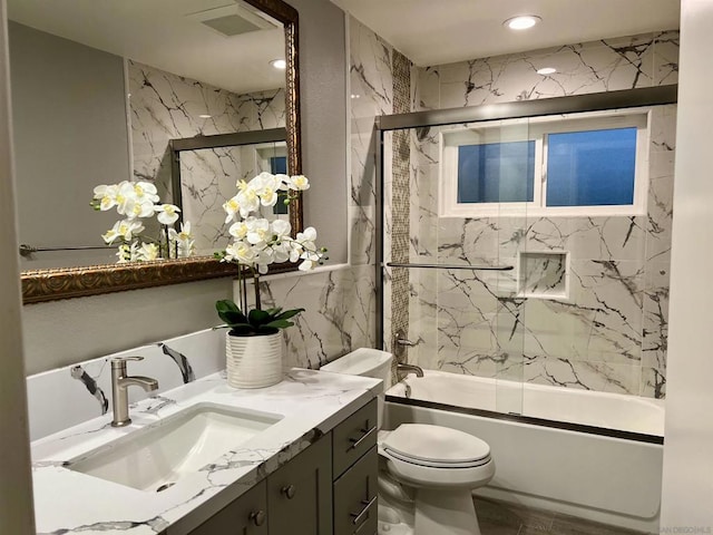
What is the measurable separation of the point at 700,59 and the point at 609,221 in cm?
294

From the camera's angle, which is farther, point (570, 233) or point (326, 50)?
point (570, 233)

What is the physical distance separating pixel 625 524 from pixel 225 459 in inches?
83.1

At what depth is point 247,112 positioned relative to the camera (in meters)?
1.95

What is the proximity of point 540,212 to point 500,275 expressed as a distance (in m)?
0.57

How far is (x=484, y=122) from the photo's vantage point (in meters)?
2.79

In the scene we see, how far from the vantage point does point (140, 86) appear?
5.00ft

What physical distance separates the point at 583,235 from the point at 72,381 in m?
2.85

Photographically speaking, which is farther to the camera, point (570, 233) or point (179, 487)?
point (570, 233)

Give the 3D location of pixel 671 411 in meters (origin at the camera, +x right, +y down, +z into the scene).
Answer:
(0.37, 0.17, 0.60)

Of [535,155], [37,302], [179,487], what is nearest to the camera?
[179,487]

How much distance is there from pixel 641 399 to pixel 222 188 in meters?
2.66

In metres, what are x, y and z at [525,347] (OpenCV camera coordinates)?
(1.09, 0.51, 3.30)

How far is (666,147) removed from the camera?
9.58 feet

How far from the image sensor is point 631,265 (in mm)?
3068

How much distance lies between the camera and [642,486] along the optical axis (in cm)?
233

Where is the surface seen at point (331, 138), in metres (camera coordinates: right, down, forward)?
(-0.12, -0.62, 2.48)

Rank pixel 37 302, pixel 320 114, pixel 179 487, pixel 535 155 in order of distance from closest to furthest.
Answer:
pixel 179 487, pixel 37 302, pixel 320 114, pixel 535 155

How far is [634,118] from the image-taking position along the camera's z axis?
9.91 feet

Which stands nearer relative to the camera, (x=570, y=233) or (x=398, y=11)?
(x=398, y=11)

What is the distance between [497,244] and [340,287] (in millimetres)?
1032

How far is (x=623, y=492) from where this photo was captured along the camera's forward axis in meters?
2.37

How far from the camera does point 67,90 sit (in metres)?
1.33
